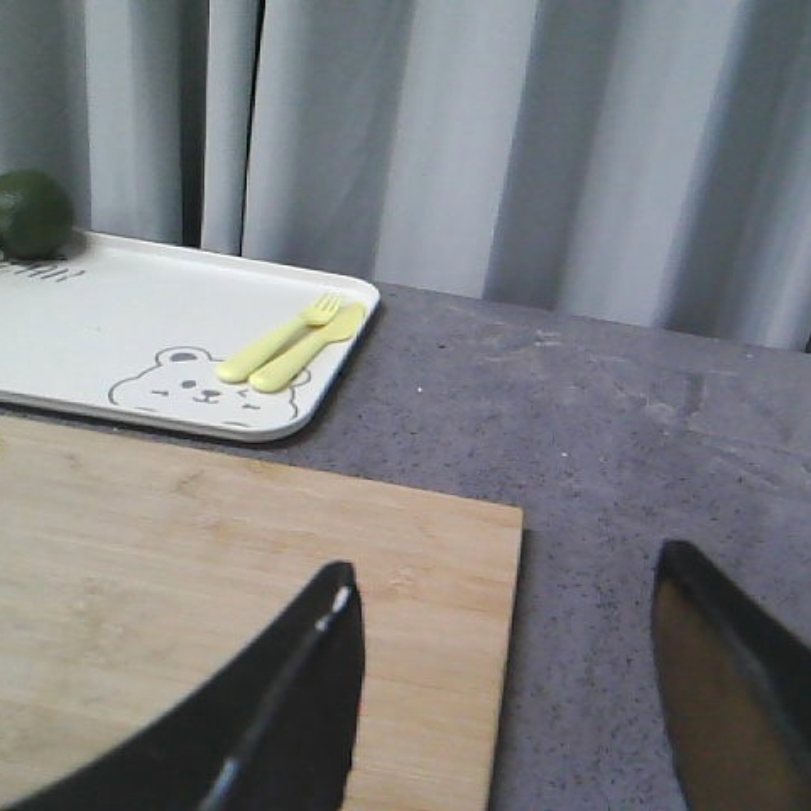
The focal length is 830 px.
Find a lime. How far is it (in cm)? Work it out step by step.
Pixel: (24, 210)
Opposite edges: (26, 169), (26, 257)
Span in the image = 257 - 169 = 88 px
Actual span ~ 6.9 cm
Distance from the camera = focal length * actual span / span in the image = 830 * 6.9 / 88 = 65.1 cm
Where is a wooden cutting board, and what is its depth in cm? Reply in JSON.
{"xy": [129, 561], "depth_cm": 37.3}
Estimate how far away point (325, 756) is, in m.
0.090
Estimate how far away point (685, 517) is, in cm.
49.3
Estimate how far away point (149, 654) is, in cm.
32.9
